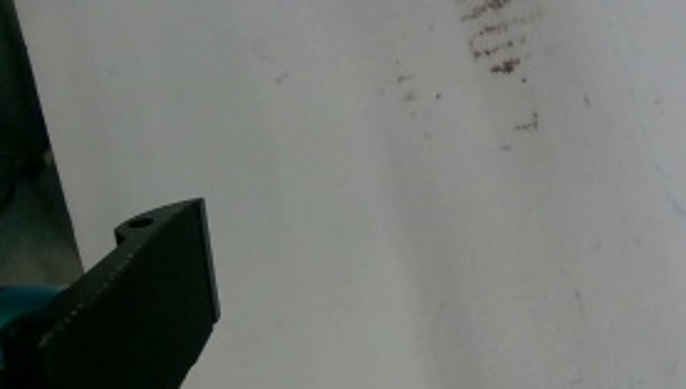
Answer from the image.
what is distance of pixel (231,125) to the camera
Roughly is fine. approx. 29 cm
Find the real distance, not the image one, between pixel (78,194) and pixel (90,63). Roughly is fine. approx. 7 cm
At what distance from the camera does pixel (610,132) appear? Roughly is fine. approx. 27 cm
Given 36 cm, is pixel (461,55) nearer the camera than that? yes
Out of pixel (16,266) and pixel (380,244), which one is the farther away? pixel (16,266)
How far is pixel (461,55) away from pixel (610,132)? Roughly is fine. approx. 9 cm
